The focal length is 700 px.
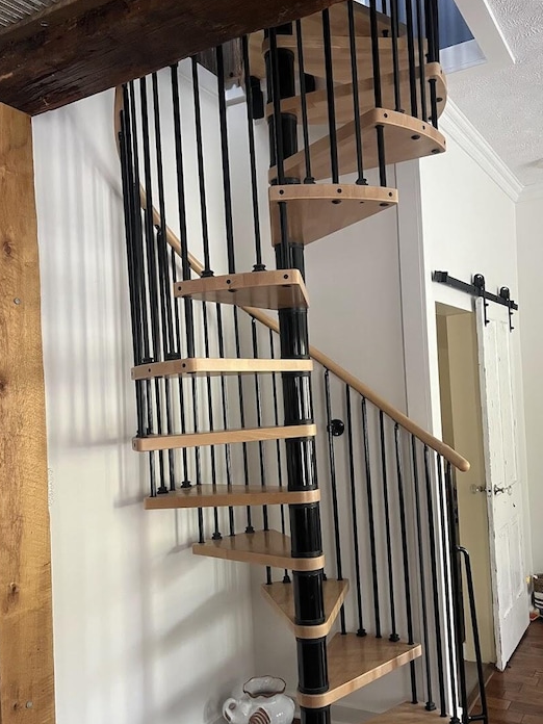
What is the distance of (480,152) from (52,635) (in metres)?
3.31

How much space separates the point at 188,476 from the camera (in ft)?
10.0

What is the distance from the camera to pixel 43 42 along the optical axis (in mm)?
1923

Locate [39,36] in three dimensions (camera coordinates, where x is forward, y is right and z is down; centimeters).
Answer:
(193, -63, -88)

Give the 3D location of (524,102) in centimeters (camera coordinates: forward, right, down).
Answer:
(341, 124, -127)

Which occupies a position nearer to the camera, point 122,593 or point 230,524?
point 122,593

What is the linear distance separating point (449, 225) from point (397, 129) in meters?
1.51

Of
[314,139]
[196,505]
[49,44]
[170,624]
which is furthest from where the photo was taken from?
[314,139]

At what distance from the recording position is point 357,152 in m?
2.11

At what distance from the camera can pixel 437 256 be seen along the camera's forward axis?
323cm

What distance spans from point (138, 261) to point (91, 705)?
1.55 m

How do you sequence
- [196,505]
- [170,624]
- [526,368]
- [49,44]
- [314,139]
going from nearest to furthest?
[49,44], [196,505], [170,624], [314,139], [526,368]

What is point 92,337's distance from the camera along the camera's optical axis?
2584 mm

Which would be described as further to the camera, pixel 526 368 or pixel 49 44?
pixel 526 368

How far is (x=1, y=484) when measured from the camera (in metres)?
2.05

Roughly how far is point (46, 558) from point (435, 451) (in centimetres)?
157

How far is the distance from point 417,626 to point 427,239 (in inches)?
66.8

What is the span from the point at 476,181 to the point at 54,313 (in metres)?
2.65

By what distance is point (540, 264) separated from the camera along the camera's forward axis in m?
4.87

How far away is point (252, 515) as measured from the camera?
336 centimetres

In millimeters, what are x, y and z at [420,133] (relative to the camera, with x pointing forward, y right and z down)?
(2087, 447, -683)

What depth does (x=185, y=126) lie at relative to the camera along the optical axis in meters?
3.15
